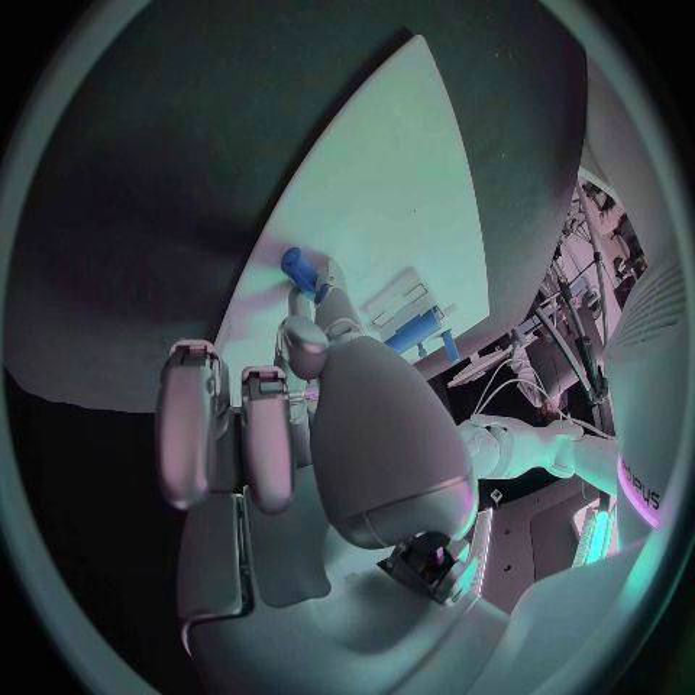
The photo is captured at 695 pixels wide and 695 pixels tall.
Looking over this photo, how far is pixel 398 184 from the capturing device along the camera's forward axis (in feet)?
0.296

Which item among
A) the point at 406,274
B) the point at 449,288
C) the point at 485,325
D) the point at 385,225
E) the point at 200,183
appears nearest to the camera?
the point at 200,183

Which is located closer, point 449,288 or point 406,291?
point 406,291

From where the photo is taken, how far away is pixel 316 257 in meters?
0.117

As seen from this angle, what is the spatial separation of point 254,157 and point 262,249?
4.3 cm

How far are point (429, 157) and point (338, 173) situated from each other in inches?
1.99

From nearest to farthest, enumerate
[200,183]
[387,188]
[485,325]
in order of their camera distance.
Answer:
[200,183], [387,188], [485,325]

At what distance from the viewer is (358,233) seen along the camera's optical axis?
0.112m

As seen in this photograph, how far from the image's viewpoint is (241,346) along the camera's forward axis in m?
0.169

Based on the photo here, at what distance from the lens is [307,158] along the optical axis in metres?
0.071

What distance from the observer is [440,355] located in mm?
452

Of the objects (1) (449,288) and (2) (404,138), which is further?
(1) (449,288)

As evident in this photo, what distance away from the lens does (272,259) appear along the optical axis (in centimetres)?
10.9

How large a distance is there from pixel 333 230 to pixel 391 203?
0.036 metres

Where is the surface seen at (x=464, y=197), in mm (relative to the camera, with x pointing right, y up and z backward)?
(84, 82, -104)

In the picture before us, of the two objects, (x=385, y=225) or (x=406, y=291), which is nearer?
(x=385, y=225)

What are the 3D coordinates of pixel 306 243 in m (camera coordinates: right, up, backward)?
(-0.021, 0.048, -0.107)

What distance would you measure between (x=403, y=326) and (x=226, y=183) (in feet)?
0.585

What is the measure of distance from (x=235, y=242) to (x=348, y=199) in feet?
0.212

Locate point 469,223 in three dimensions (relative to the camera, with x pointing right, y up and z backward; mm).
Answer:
(102, 79, -124)

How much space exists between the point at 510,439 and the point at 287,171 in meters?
0.507

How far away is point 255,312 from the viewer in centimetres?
14.0

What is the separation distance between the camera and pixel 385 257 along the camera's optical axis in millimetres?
134
